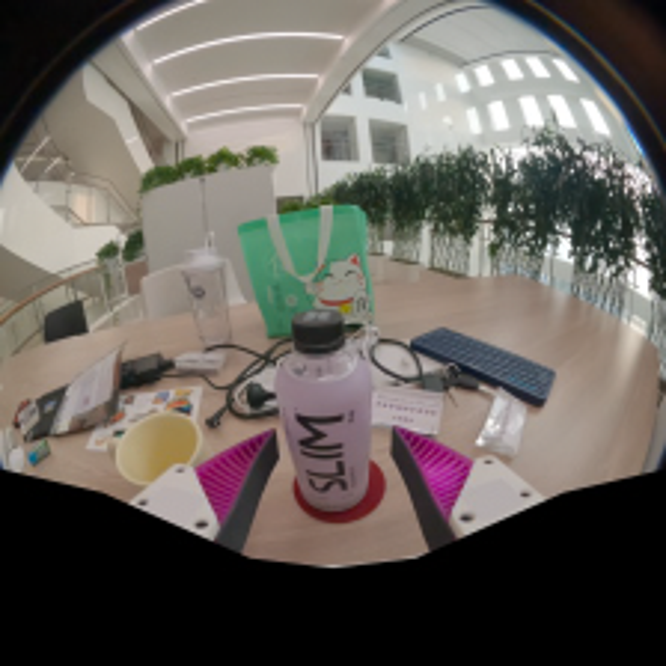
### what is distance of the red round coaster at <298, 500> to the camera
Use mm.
Along the camera's viewing axis, the red round coaster at <298, 500> is 203 mm out.

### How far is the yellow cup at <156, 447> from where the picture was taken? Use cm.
From where the picture was taken, the yellow cup at <156, 447> is about 18.7 cm away.

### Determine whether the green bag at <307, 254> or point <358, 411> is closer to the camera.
Weighing the green bag at <307, 254> against point <358, 411> for camera distance, the nearer is point <358, 411>.

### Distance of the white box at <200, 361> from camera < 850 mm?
yes

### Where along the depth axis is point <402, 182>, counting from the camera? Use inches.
Measured from the camera, point <402, 182> is 108.4 in away.

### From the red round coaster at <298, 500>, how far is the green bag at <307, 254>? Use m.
The vector from the red round coaster at <298, 500> to the green bag at <307, 254> has a length of 0.417 m.

